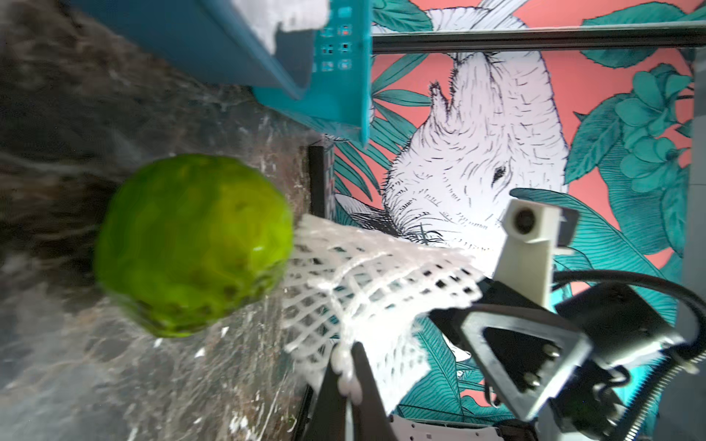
**Question:** Which edge of the image, left or right, is the fruit at (x=195, y=244) closer to than the gripper is?
(1) left (2) right
**Answer:** (1) left

**Question:** From the camera's view, which way should the gripper move to get away from the fruit at (x=195, y=244): left or right?
(1) right (2) left
**Answer:** (1) right

